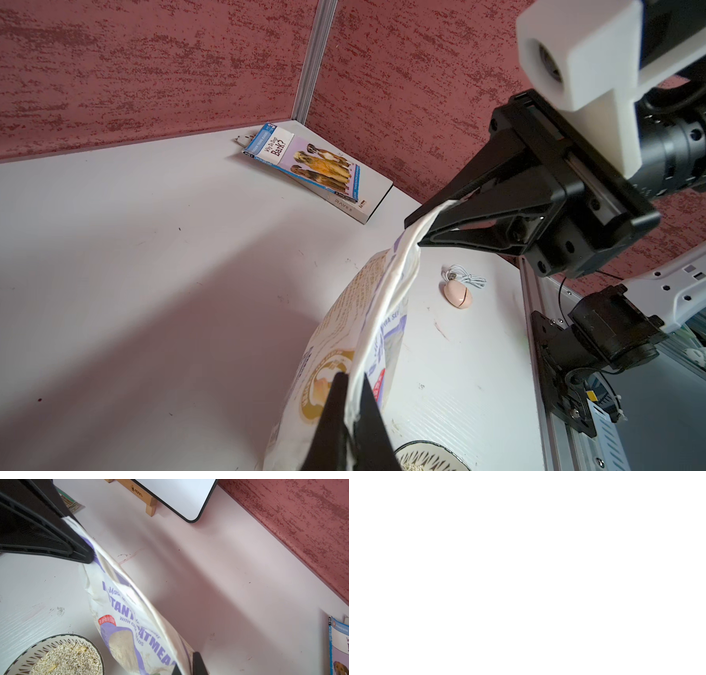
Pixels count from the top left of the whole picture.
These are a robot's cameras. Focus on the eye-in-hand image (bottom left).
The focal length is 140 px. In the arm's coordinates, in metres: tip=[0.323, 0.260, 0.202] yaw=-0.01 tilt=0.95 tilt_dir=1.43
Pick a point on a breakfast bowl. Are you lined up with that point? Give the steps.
Breakfast bowl: at (36, 648)
Going straight down, the gripper lands at: (188, 660)
Offset right in the image ≈ -0.179 m
Offset up in the image ≈ 0.010 m
Image right, in the arm's axes = (cos(yaw), sin(yaw)) = (cos(-0.01), sin(-0.01)) = (1.000, -0.010)
Image up, in the arm's axes = (-sin(yaw), cos(yaw)) = (0.010, 1.000)
Move = offset right * image right + offset up * image up = -0.179 * (1.000, -0.010) + 0.010 * (0.010, 1.000) = (-0.179, 0.012) m
New position = tip + move = (0.323, 0.260) + (-0.179, 0.012) = (0.144, 0.272) m
Length of the move = sqrt((-0.179)^2 + 0.012^2) = 0.179 m
Lined up (within 0.02 m)? 0.179 >= 0.02, so no
